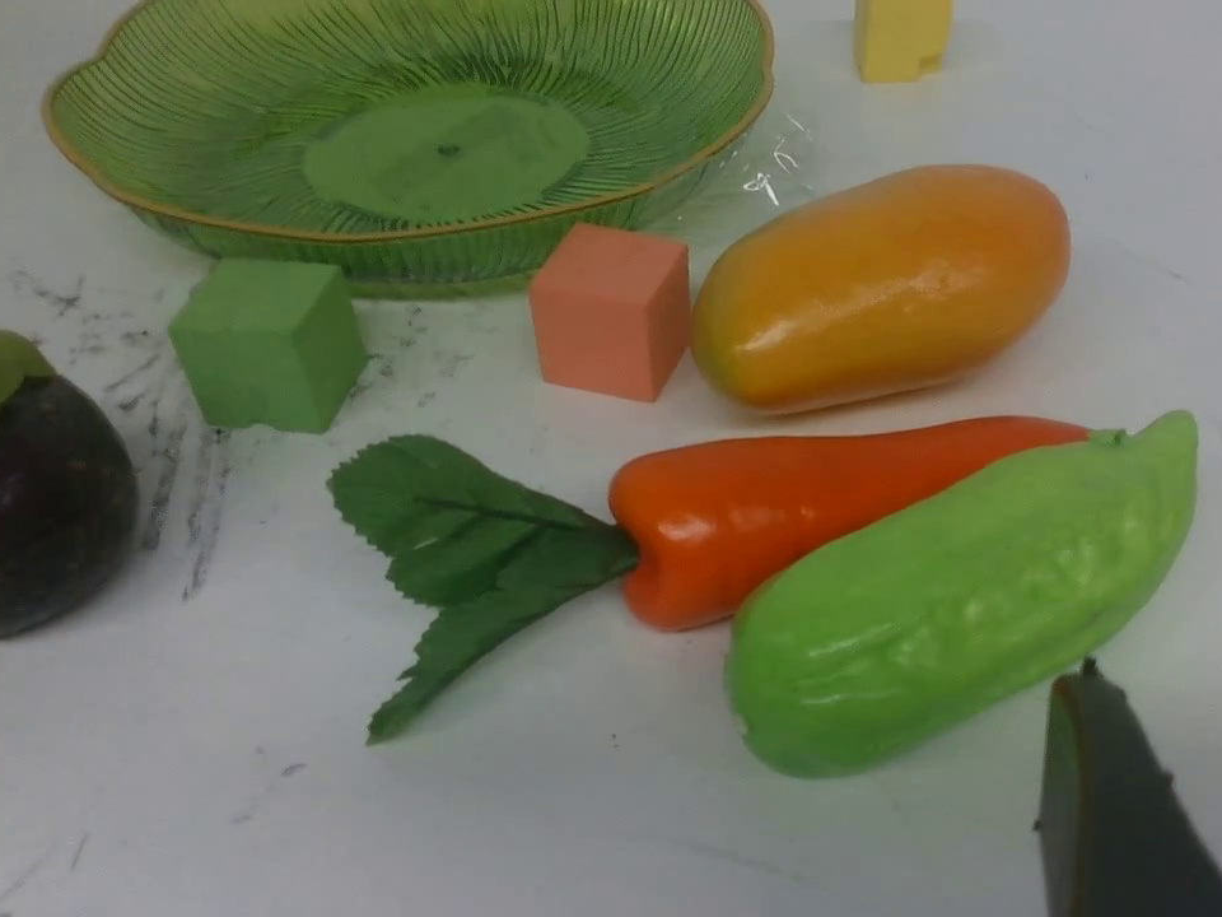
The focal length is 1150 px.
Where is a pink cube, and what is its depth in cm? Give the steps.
Pixel: (611, 301)
Edge pixels: (595, 391), (625, 231)
Size in the image = √((625 − 595)² + (391 − 231)²) = 163 px
True size ≈ 4.7 cm
Distance from the camera = focal length × true size / size in the image = 1150 × 4.7 / 163 = 33.2 cm
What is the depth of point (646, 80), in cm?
46.5
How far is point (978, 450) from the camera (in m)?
0.28
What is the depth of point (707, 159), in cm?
37.0
